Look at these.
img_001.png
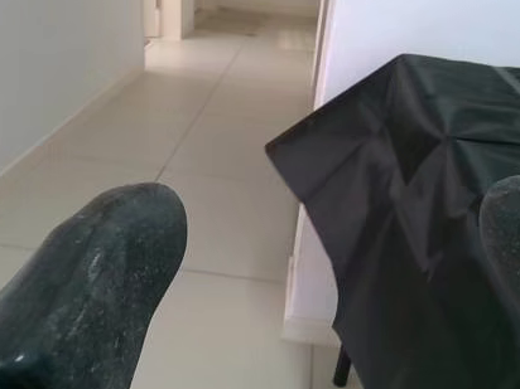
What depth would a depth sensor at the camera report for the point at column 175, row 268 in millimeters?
97 millimeters
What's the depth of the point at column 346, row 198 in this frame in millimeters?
707 millimeters
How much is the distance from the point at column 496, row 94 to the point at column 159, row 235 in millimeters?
643 millimeters
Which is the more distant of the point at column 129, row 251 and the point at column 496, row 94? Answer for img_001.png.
The point at column 496, row 94
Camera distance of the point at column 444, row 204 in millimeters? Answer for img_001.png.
463 millimeters
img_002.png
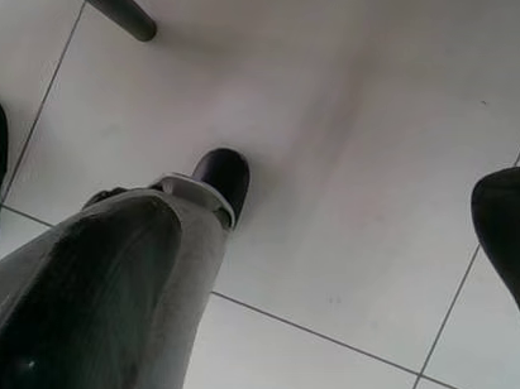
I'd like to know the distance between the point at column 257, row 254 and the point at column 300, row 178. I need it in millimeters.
104 millimeters
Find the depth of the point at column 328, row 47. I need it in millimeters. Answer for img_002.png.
588 millimeters
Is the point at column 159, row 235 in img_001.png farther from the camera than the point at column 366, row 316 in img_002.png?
No
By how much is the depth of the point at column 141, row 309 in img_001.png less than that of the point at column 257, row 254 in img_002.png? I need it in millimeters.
540 millimeters
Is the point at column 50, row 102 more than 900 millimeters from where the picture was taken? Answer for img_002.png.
No
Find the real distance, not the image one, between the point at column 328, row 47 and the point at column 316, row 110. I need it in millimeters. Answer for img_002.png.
75 millimeters
